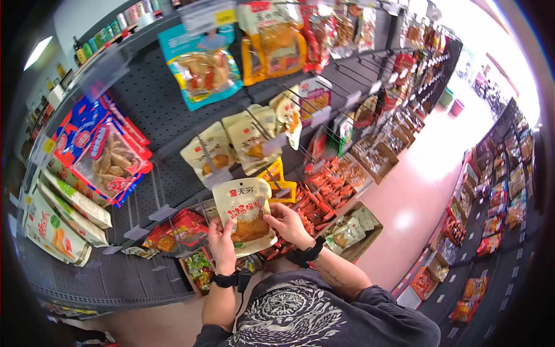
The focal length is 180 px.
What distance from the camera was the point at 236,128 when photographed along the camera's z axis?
0.473 meters

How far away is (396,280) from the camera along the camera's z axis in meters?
1.118

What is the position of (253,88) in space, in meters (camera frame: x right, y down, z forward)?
(-0.067, -0.248, 0.499)

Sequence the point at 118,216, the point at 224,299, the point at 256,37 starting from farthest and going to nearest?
the point at 118,216 > the point at 224,299 > the point at 256,37

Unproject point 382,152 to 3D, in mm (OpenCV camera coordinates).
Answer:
(1065, -173, 1535)

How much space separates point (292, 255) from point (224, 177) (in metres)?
0.254

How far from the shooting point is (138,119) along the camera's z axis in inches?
13.20

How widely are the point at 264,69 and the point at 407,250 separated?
2.352m

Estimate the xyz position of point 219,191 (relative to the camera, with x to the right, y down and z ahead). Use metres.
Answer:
(-0.133, 0.051, 0.403)

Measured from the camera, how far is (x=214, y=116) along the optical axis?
1.525ft

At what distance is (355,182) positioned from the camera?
1449 millimetres

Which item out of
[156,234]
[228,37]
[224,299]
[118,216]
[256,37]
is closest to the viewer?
[228,37]

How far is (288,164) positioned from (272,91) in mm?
485

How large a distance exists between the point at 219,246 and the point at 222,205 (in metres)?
0.099

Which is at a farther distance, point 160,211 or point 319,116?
point 319,116

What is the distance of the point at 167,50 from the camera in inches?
9.38

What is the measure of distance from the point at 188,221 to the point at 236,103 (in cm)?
51.1

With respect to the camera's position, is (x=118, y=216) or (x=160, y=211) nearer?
(x=160, y=211)

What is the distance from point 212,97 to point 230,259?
1.280 ft

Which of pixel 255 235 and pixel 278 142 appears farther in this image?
pixel 278 142

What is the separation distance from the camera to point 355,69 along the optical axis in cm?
63.7

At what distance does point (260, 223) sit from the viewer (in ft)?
1.453

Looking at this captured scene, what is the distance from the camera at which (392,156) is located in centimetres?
144.3
